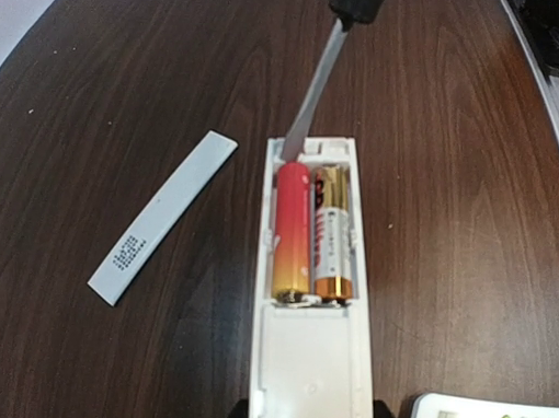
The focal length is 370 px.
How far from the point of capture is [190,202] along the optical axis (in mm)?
261

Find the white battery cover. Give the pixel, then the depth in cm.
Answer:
(163, 216), 25.7 cm

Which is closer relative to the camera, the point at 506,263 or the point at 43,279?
the point at 506,263

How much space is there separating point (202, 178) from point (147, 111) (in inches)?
4.18

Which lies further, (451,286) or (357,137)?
(357,137)

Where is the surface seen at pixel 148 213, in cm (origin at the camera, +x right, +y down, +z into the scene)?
(-9.6, 0.3, 25.8)

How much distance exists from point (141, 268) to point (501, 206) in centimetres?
26.0

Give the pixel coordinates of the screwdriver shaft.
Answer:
(317, 95)

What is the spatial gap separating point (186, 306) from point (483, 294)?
192 millimetres

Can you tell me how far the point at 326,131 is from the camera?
0.28m

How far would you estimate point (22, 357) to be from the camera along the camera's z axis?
0.22 meters

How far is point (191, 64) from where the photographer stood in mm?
343

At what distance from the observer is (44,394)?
0.21 meters

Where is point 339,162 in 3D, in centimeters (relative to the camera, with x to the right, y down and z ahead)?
(1.9, -1.5, 11.7)

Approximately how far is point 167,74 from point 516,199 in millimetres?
331

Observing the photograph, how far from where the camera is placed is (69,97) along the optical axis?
351mm

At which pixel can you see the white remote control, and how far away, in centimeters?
(310, 380), 7.9 centimeters

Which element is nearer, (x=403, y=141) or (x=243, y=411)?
(x=243, y=411)

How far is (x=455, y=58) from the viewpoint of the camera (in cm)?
31.0

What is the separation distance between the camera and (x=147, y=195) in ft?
0.89
